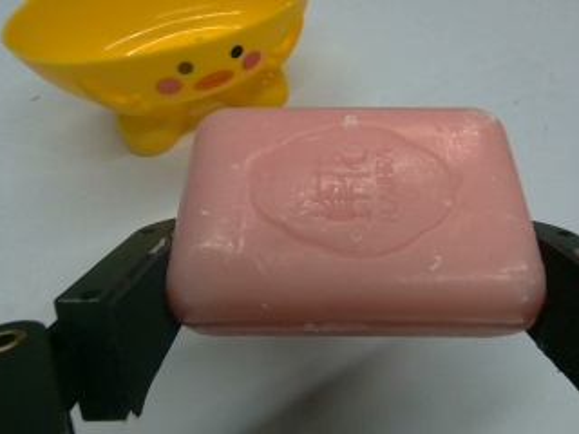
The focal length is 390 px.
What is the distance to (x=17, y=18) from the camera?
0.514 ft

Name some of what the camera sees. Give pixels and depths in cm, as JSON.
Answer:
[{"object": "bowl", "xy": [156, 62], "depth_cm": 14.4}]

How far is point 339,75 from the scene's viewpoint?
0.220 meters

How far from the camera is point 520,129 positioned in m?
0.196

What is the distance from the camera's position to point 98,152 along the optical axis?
7.57 inches

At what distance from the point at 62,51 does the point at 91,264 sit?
9.0 cm

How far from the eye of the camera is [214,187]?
83 mm

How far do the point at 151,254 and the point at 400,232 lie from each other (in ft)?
0.161

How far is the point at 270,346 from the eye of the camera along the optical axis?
0.142 meters

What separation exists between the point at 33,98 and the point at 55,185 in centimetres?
6.4

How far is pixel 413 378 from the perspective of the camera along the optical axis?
13.5 centimetres

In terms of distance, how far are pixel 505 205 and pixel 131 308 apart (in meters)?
0.073

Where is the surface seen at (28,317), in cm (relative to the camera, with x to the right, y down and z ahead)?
(-9.7, 3.8, 15.1)

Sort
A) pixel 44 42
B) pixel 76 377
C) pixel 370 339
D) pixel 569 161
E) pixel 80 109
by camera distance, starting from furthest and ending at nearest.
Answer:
pixel 80 109 > pixel 569 161 > pixel 44 42 > pixel 370 339 > pixel 76 377

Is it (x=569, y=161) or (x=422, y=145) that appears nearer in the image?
(x=422, y=145)

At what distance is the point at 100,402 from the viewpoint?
0.224 feet

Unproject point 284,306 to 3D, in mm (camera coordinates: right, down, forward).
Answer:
(-1, 17, 73)
